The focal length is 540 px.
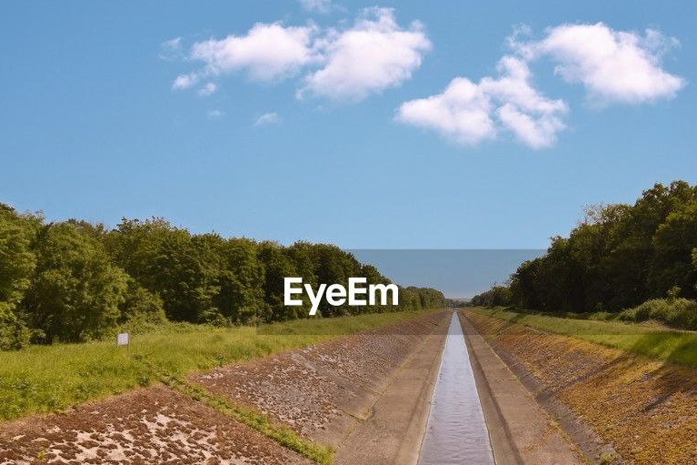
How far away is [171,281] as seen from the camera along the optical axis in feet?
240

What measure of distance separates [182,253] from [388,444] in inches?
2127

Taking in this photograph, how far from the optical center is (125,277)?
191 ft

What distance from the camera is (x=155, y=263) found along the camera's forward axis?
73277 mm

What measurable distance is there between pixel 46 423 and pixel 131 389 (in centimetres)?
542

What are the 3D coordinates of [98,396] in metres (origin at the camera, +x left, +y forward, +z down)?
(8.62, 19.94, 5.87)

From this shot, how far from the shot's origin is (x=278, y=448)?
21.5 m

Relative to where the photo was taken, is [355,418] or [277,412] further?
[355,418]

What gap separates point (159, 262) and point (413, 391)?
4411 centimetres

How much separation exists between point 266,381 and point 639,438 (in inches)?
738

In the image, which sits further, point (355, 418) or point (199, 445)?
point (355, 418)

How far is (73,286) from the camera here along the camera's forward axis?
170 feet

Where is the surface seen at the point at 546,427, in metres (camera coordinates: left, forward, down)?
(-10.81, 27.15, 10.64)

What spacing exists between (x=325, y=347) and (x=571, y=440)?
2393 centimetres

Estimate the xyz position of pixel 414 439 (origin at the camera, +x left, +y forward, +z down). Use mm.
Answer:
(-3687, 28422, 11435)

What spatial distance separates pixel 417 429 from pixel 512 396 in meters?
10.6

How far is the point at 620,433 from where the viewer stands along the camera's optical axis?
21222 millimetres

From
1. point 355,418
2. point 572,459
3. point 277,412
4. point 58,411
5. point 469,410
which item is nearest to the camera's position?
point 58,411

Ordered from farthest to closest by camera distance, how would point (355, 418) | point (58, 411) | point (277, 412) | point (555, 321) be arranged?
point (555, 321) → point (355, 418) → point (277, 412) → point (58, 411)

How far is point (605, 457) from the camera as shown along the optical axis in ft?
64.9

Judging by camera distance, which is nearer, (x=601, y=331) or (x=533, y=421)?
(x=533, y=421)

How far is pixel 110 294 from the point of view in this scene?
178 feet

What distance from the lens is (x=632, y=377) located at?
2790 cm
